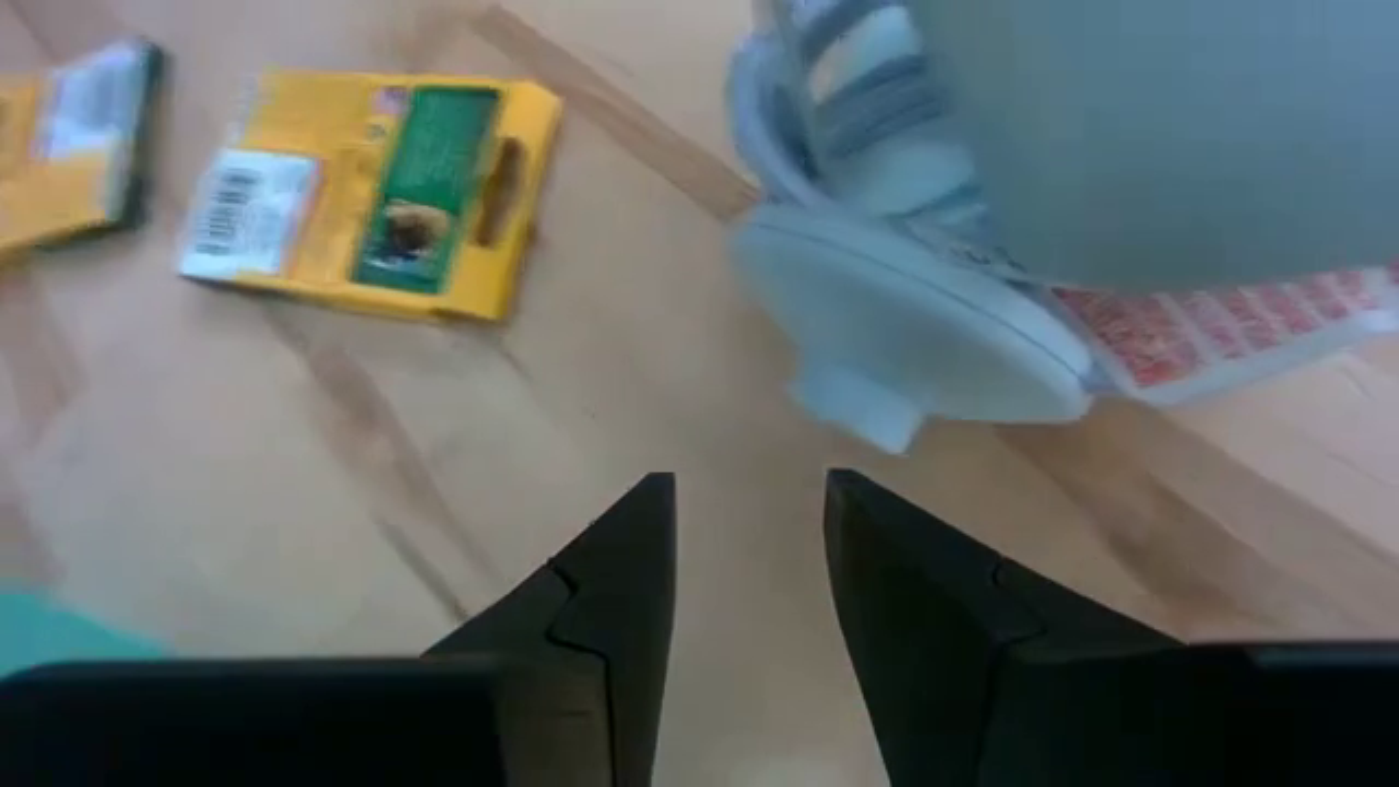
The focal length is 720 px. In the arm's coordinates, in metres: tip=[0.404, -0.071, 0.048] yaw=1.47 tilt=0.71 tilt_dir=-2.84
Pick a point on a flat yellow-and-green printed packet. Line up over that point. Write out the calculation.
Flat yellow-and-green printed packet: pixel (366, 195)
Where the gripper would land: (821, 535)
Offset right in the image ~ -0.123 m
Offset up in the image ~ 0.098 m
Image right, in the arm's axes = (cos(yaw), sin(yaw)) = (cos(1.47), sin(1.47)) = (0.101, 0.995)
Image up, in the arm's axes = (-sin(yaw), cos(yaw)) = (-0.995, 0.101)
Move = offset right * image right + offset up * image up = -0.123 * (0.101, 0.995) + 0.098 * (-0.995, 0.101) = (-0.110, -0.112) m
New position = tip + move = (0.404, -0.071) + (-0.110, -0.112) = (0.294, -0.183) m
Distance to move = sqrt((-0.110)**2 + (-0.112)**2) = 0.157 m
Lined up already (within 0.02 m)? 0.157 >= 0.02, so no
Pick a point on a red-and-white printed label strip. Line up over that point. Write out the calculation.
Red-and-white printed label strip: pixel (1225, 324)
Where the gripper would land: (821, 535)
Offset right in the image ~ 0.066 m
Offset up in the image ~ 0.024 m
Image right, in the arm's axes = (cos(yaw), sin(yaw)) = (cos(1.47), sin(1.47)) = (0.101, 0.995)
Image up, in the arm's axes = (-sin(yaw), cos(yaw)) = (-0.995, 0.101)
Move = offset right * image right + offset up * image up = 0.066 * (0.101, 0.995) + 0.024 * (-0.995, 0.101) = (-0.017, 0.068) m
New position = tip + move = (0.404, -0.071) + (-0.017, 0.068) = (0.387, -0.003) m
Distance to move = sqrt((-0.017)**2 + 0.068**2) = 0.070 m
Lined up already (within 0.02 m)? 0.070 >= 0.02, so no
